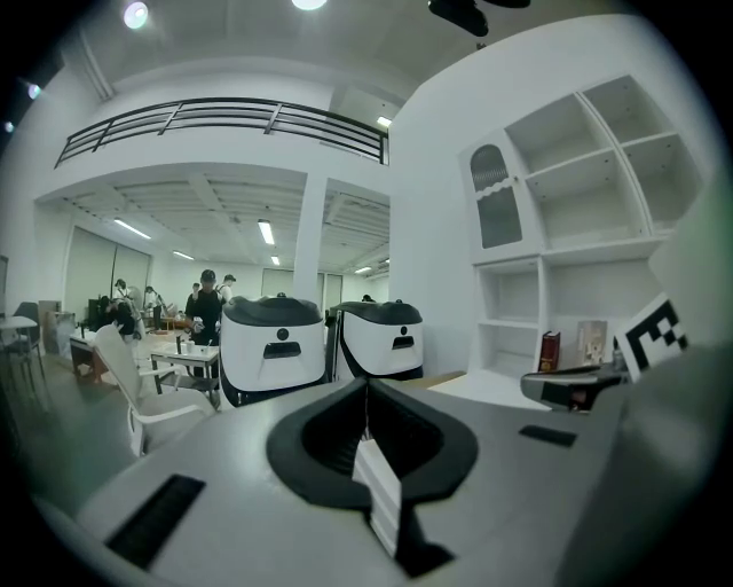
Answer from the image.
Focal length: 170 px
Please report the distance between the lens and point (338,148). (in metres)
1.94 meters.
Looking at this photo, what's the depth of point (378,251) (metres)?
4.75 meters.
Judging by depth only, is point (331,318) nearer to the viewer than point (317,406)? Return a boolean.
False
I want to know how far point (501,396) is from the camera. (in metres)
0.47 meters.
